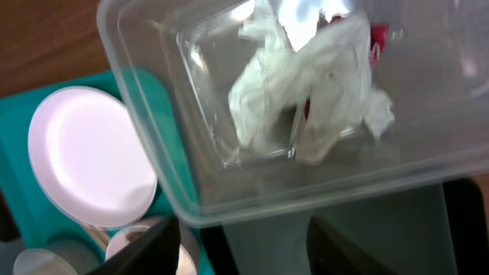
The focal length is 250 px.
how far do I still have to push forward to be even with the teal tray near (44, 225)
22 cm or so.
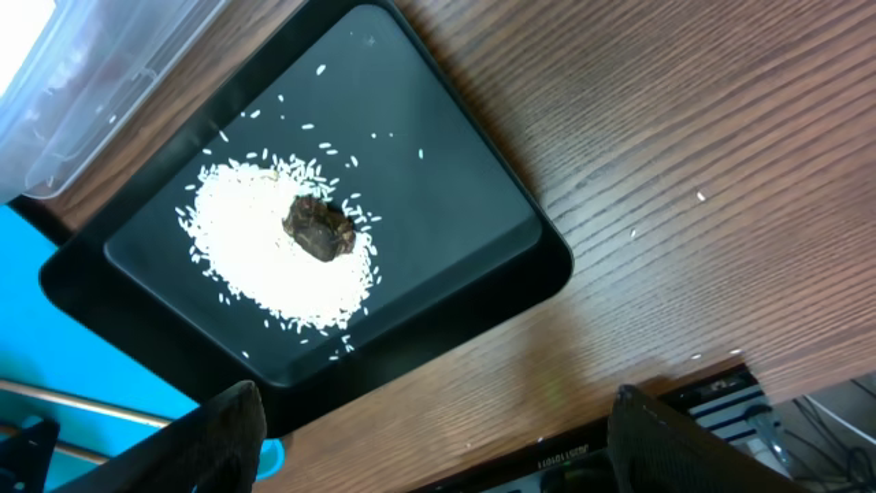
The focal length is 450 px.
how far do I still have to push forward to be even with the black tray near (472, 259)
18 cm or so.
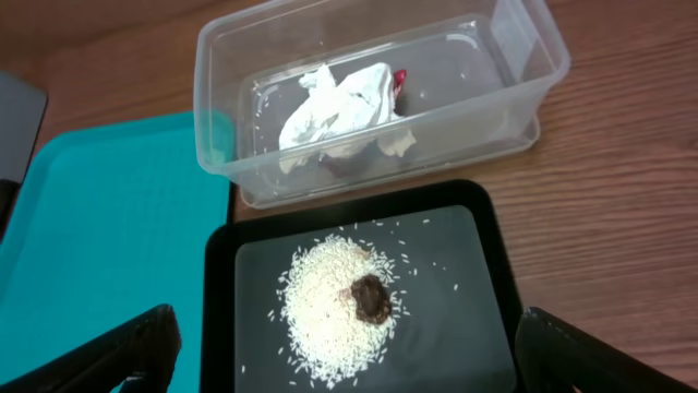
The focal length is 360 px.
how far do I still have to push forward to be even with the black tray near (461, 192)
23 cm or so.
